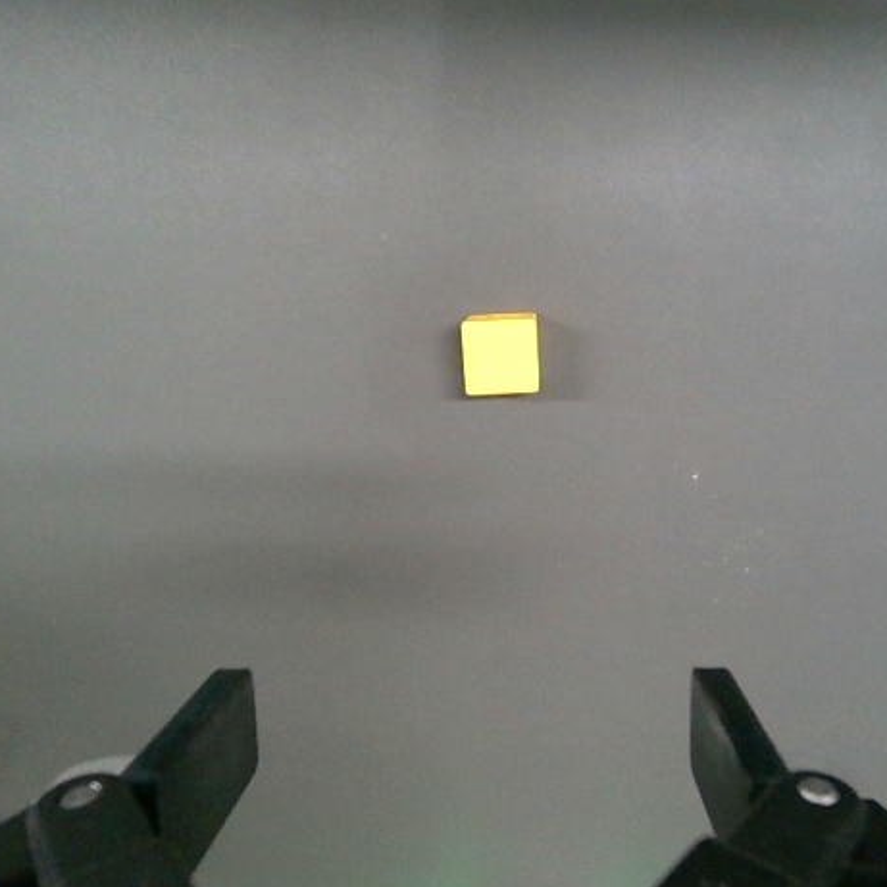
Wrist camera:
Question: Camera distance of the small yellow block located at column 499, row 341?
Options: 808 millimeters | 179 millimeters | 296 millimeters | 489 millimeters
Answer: 489 millimeters

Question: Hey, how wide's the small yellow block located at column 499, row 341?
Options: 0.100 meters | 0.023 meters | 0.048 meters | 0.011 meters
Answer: 0.048 meters

